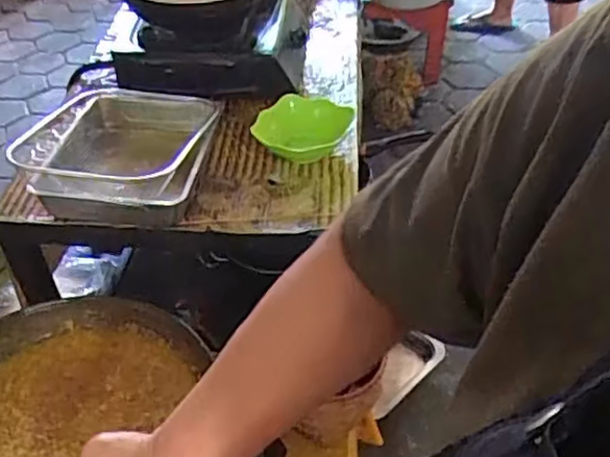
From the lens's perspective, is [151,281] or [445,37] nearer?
[151,281]

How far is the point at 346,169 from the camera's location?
118.8cm

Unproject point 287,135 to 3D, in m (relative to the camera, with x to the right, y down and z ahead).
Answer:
(-0.034, -0.170, 1.248)

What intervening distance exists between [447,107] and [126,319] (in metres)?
1.78

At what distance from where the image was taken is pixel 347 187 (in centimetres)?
116.9

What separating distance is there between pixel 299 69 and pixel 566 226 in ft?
4.08

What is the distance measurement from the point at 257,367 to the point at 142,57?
1014mm

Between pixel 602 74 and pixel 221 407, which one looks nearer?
pixel 602 74

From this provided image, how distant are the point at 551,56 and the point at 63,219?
946 millimetres

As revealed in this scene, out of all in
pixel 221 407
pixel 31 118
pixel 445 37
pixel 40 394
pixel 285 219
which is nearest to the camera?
pixel 221 407

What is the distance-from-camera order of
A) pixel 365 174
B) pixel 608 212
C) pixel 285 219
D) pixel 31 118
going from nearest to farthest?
pixel 608 212, pixel 285 219, pixel 365 174, pixel 31 118

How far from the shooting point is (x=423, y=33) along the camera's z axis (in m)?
2.75

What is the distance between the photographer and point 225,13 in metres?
1.30

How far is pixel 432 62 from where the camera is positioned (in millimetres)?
2577

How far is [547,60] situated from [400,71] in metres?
2.31

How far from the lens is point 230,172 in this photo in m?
1.19

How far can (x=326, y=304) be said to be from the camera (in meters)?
0.42

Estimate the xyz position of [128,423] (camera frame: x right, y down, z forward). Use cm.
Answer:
(-23.9, 26.5, 91.0)

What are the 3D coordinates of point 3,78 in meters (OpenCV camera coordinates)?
(-1.191, -0.594, 2.588)

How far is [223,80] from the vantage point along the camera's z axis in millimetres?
1376

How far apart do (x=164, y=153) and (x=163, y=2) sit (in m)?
0.29

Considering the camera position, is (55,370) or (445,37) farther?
(445,37)

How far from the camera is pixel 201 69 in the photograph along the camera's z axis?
133.1 centimetres
